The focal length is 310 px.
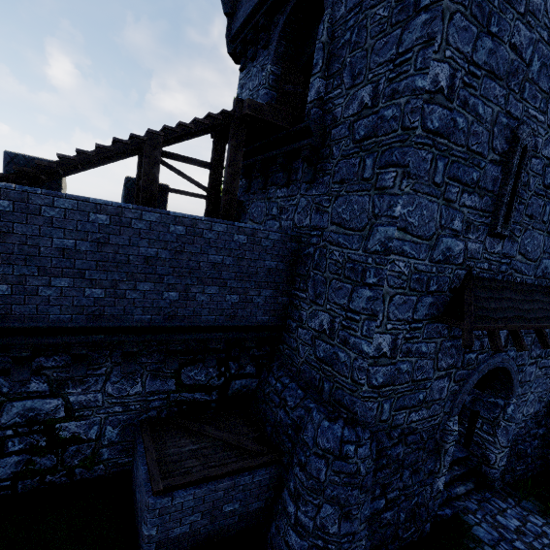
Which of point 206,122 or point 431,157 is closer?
point 431,157

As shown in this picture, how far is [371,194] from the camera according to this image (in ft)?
20.9

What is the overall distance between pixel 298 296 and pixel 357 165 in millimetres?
3490

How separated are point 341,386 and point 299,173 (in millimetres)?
5685

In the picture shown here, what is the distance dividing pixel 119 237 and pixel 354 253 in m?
4.87

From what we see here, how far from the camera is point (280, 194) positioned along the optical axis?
9.53m

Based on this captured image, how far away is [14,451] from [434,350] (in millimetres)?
9460

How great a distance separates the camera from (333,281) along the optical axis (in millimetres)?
7135

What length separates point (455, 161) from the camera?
619 cm

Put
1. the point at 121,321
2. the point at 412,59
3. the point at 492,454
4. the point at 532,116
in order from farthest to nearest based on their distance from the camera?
the point at 492,454, the point at 532,116, the point at 121,321, the point at 412,59

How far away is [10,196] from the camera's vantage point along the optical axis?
213 inches

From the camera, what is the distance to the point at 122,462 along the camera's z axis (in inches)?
300

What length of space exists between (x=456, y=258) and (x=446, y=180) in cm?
170

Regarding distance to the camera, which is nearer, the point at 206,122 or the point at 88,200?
the point at 88,200

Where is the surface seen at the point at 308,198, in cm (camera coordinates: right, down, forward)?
(89, -199, 823)

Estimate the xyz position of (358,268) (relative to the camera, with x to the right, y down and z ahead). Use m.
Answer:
(1.74, -0.13, 6.49)

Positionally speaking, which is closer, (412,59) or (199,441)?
(412,59)

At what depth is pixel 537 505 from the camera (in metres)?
9.10

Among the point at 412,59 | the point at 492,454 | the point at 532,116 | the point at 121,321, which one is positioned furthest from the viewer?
the point at 492,454

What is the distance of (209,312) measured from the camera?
24.7ft

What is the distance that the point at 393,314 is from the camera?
20.1 ft

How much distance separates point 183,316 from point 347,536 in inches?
217

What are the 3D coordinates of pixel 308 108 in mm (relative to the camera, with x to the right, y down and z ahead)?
(879, -4296, 8215)
